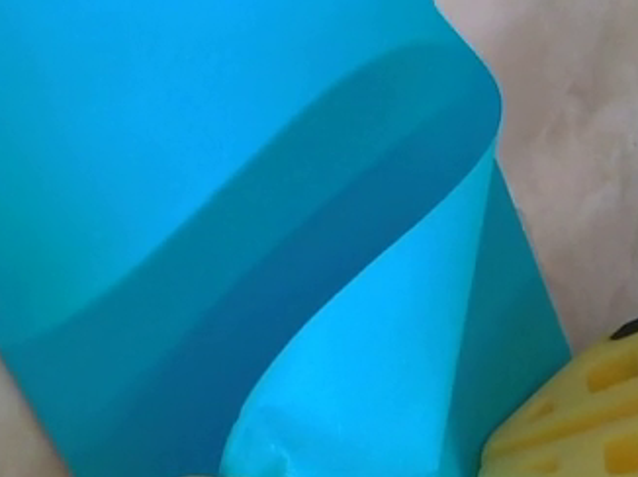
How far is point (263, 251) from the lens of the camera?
4.60 inches

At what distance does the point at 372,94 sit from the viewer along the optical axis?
0.431ft

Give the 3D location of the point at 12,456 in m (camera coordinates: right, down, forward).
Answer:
(-0.038, 0.028, 0.093)

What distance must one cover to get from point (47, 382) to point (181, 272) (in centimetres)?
2.4

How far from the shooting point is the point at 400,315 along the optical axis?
13.3 centimetres

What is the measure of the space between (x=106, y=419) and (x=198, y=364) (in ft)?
0.051

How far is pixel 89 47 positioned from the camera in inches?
3.91

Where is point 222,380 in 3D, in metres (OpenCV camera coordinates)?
(-0.014, 0.021, 0.112)

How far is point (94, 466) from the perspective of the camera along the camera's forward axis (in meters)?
0.099

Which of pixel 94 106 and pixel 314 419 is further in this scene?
pixel 314 419

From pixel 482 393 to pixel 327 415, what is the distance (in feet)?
0.118

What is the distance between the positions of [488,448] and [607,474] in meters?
0.028

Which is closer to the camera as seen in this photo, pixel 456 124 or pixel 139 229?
pixel 139 229

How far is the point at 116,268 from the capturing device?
10.1 centimetres

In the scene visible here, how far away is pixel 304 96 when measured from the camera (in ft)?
0.401

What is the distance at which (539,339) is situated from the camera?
0.510 feet

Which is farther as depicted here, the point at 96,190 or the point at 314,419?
the point at 314,419

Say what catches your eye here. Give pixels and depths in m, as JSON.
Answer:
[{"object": "paper", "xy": [128, 55], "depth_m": 0.103}]
